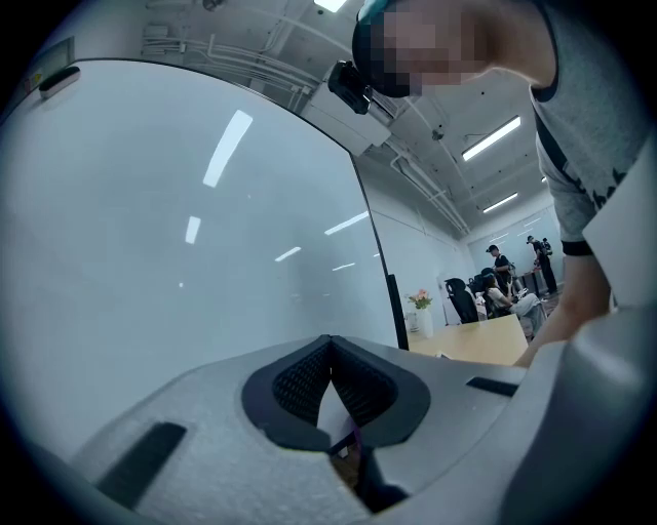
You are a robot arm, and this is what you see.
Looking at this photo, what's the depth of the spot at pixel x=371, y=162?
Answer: 2294 millimeters
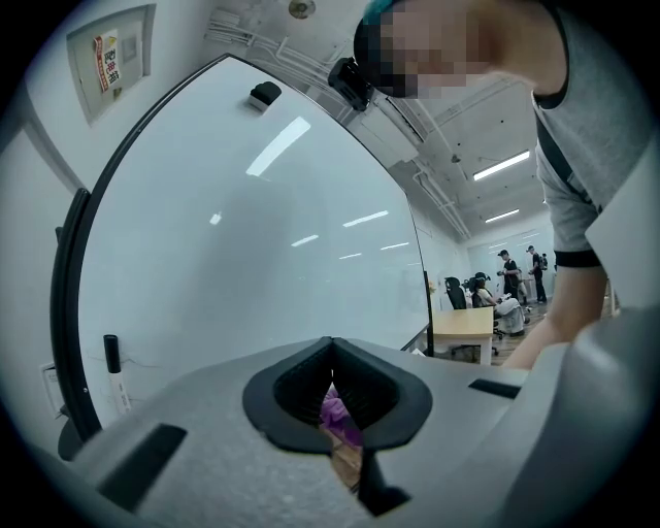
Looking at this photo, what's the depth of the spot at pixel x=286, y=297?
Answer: 242 millimeters
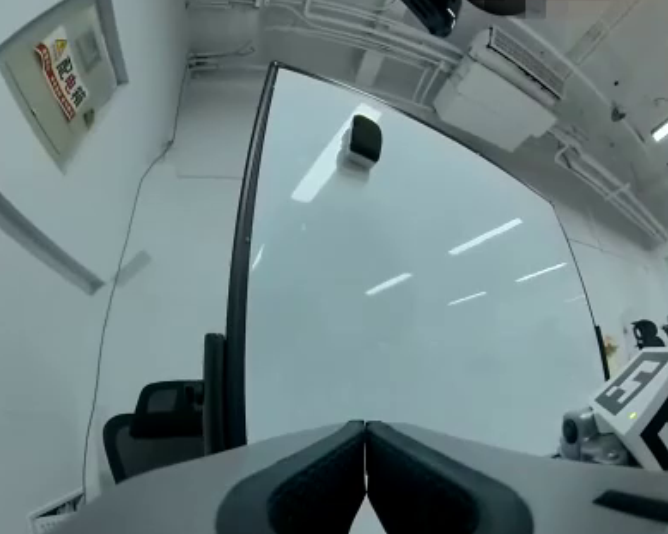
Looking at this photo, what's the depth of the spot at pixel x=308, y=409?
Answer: 258 millimeters
